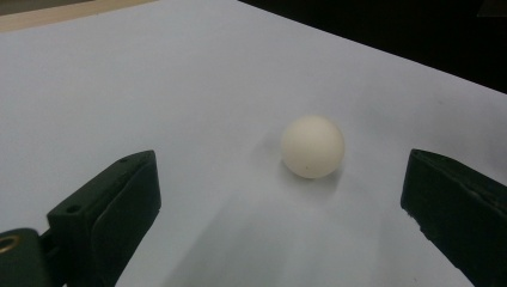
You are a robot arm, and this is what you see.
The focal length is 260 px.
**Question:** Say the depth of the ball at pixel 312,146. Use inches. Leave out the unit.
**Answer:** 6.0

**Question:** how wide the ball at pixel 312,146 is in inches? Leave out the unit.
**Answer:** 1.5

